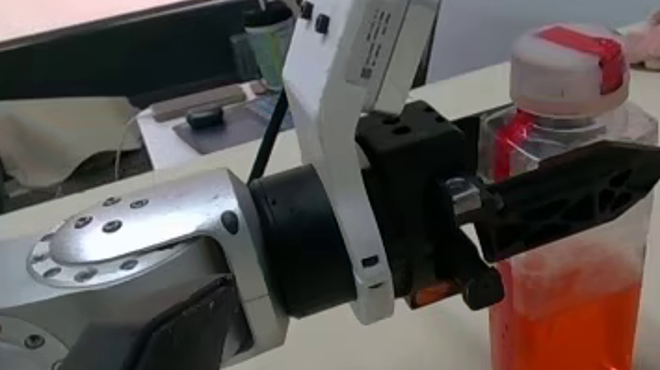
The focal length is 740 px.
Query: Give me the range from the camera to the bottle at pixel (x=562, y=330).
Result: 28.5 cm.
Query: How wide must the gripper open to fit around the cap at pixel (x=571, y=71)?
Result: Just about 3.7 cm.
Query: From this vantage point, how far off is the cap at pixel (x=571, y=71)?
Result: 22.8 cm.
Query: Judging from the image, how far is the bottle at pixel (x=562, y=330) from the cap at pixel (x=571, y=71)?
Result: 10.5 cm
